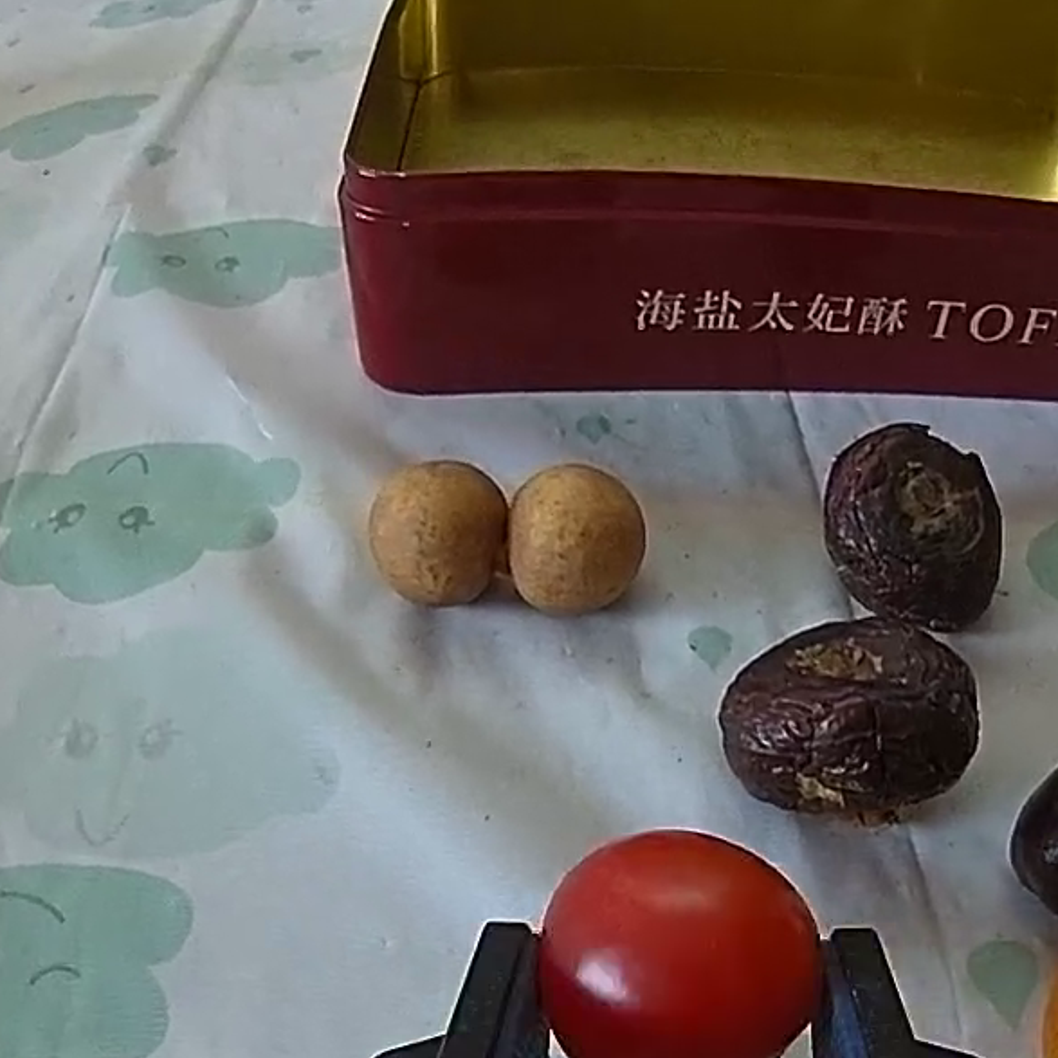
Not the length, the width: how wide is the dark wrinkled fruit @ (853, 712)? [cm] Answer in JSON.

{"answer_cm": 3.7}

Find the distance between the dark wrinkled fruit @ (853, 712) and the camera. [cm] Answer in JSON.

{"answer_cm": 15.3}

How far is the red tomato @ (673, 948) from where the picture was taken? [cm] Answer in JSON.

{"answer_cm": 10.8}

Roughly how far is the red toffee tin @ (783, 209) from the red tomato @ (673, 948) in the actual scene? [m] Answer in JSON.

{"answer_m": 0.148}

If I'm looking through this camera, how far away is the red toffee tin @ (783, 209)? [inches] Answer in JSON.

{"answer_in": 7.8}

